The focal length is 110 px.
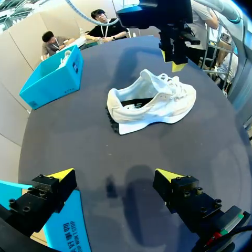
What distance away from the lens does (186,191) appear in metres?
0.058

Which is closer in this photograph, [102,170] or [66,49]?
[102,170]

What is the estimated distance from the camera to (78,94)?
0.436m

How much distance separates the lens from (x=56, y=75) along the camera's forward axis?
35.0 centimetres

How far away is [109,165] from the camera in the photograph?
27.4 cm

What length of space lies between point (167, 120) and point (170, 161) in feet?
0.370

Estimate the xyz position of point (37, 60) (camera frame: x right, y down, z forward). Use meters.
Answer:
(-1.816, -1.434, 1.468)

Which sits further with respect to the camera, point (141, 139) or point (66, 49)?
point (66, 49)

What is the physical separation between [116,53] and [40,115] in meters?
0.585

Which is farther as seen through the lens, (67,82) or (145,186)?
(67,82)

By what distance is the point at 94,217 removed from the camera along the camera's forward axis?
20.3 cm

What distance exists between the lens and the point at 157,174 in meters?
0.097

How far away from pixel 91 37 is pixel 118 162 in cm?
180.2

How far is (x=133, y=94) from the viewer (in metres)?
0.299

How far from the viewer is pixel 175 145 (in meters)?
0.277

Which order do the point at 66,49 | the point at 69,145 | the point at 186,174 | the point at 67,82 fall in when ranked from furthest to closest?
1. the point at 66,49
2. the point at 67,82
3. the point at 69,145
4. the point at 186,174

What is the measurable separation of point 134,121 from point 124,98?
2.84 inches

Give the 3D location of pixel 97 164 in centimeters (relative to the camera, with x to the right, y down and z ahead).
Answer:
(-7.7, 10.4, 27.8)

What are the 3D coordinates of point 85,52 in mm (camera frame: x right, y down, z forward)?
(-325, -627, 739)

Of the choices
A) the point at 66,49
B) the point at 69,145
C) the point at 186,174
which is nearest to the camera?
the point at 186,174

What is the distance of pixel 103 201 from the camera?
226mm

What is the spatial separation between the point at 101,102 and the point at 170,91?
244mm

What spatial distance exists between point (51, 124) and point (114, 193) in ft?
1.160
